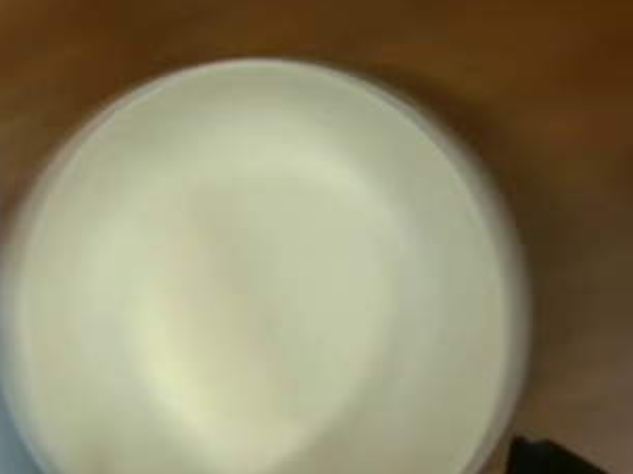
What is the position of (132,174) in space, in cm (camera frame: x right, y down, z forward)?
(-8.6, -2.9, 31.0)

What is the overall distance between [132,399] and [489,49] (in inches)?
9.13

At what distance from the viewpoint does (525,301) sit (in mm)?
311

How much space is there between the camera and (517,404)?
0.31 meters

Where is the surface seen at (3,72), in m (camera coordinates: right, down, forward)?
(-0.159, -0.084, 0.326)

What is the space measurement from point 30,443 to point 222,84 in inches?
7.48

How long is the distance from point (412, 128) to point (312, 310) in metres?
0.09

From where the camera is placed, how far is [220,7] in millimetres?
327

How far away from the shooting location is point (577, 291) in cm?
31.1

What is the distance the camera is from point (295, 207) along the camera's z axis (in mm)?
316

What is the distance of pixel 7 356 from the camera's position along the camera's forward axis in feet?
1.02

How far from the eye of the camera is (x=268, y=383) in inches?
12.15

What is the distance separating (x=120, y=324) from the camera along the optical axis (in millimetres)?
310

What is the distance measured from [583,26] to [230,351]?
221mm

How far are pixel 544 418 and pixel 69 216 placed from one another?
0.23 meters

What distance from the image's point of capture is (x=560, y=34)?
0.32 m

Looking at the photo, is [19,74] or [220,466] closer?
[220,466]

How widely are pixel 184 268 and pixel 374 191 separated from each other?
0.312 feet

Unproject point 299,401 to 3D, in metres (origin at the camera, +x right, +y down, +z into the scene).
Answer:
(-0.008, 0.074, 0.308)
